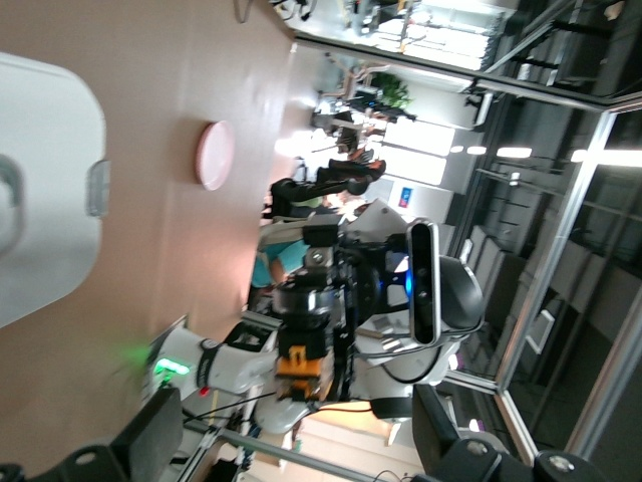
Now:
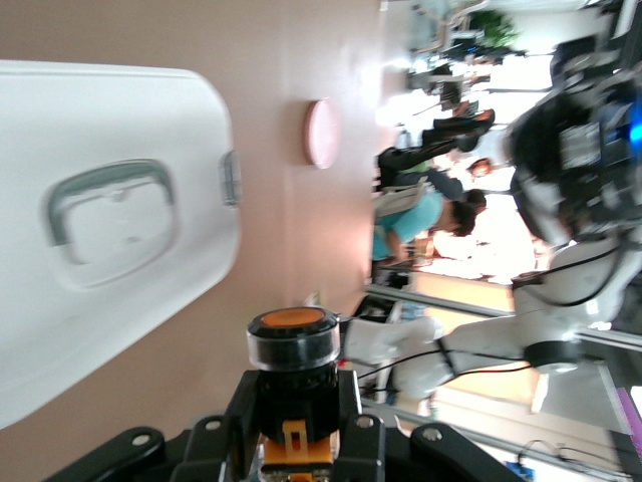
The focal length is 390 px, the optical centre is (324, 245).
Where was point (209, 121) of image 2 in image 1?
[80, 124]
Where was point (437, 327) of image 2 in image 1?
hidden
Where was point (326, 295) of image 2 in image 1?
[197, 318]
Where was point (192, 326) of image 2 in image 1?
[26, 343]
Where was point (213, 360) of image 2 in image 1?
[48, 383]
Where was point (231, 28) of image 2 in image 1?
[128, 32]
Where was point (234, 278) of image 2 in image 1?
[91, 292]
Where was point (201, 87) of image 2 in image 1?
[75, 89]
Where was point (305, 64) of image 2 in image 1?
[206, 85]
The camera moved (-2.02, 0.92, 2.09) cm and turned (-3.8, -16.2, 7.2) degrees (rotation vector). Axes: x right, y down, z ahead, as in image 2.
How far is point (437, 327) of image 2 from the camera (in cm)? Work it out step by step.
In image 1: hidden, so can't triangulate
Estimated depth ~ 102.6 cm
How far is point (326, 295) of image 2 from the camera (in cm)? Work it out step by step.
In image 1: (197, 318)
Lens distortion: small
With the camera's turn undone = (197, 318) rotated by (3.8, 16.2, -7.2) degrees = (320, 296)
Disparity in x = 320 - 326 = -6 px, too small to triangulate
Estimated depth ~ 131.7 cm
